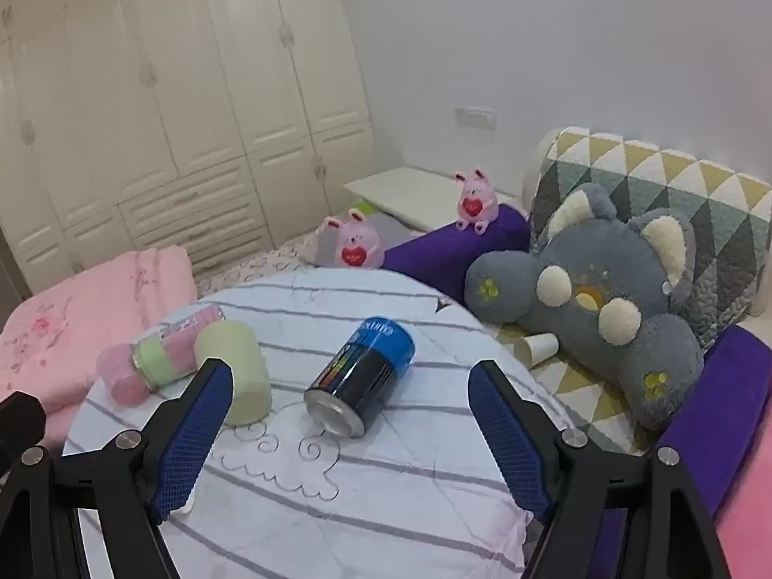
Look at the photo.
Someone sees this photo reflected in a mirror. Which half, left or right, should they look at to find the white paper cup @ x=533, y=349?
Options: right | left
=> left
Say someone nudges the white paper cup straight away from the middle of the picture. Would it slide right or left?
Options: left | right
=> right
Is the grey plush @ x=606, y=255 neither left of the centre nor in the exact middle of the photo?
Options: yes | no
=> yes
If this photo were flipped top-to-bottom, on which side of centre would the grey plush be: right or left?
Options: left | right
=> right
